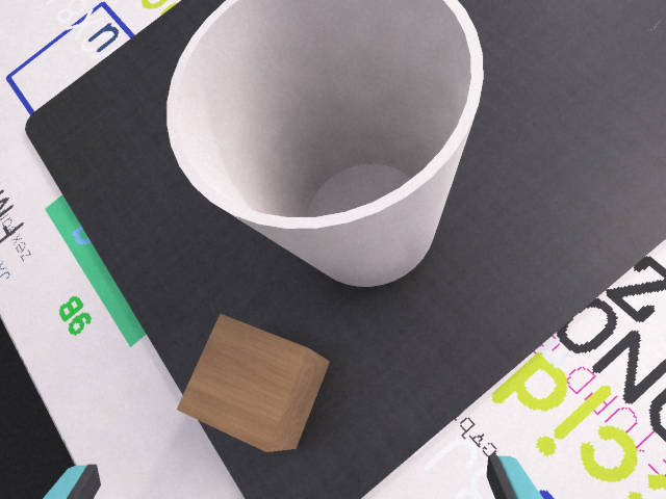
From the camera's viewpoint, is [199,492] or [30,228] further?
[30,228]

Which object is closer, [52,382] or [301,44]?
[301,44]

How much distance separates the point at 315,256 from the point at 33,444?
0.791m

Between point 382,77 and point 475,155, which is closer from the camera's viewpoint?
point 382,77

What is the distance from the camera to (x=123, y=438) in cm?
22.8

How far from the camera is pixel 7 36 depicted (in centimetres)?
33.6

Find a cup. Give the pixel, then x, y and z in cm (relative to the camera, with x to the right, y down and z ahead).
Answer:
(330, 124), at (-0.1, -5.3, 21.5)

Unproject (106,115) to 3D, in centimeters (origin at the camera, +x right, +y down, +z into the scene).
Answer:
(-13.0, -7.7, 29.1)

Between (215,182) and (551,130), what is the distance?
0.531 feet

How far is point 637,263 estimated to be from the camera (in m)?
0.209

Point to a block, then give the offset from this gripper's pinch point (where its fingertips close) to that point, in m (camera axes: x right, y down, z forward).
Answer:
(254,386), offset (-0.019, -0.001, 0.067)

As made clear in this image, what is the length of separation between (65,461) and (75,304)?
0.672 m

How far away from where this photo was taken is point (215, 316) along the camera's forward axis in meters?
0.236

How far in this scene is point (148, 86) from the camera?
0.958ft

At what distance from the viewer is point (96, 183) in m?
0.276

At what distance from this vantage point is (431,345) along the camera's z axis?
0.212 metres

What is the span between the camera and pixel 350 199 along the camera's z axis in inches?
9.35

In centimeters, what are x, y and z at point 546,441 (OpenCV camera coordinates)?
(8.2, 7.3, 19.4)

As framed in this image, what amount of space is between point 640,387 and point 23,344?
0.280 meters
